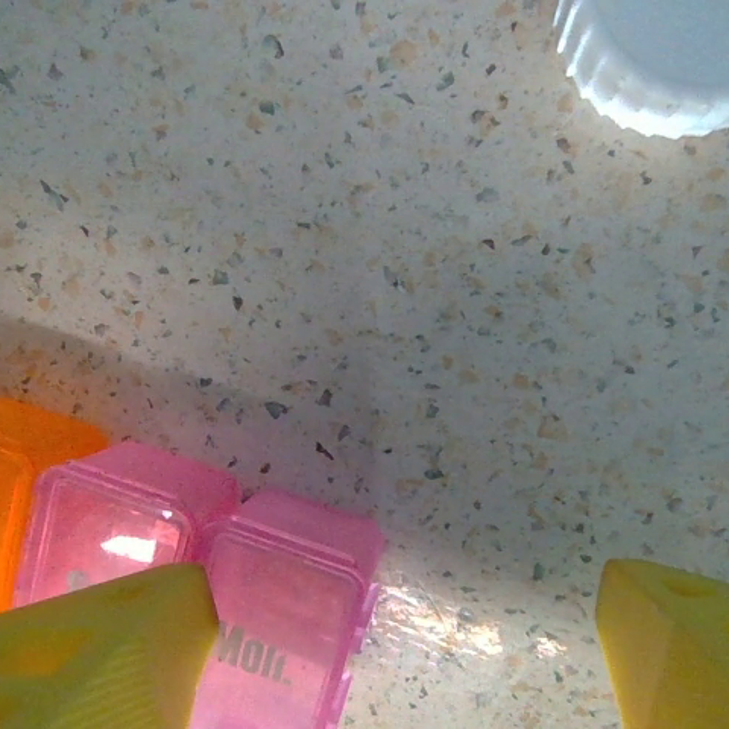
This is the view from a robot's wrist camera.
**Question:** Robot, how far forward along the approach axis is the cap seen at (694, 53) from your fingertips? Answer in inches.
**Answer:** Approx. 1.0 in

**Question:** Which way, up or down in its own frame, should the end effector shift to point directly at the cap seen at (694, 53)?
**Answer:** Up

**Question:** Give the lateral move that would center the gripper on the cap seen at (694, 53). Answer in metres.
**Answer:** 0.041 m right

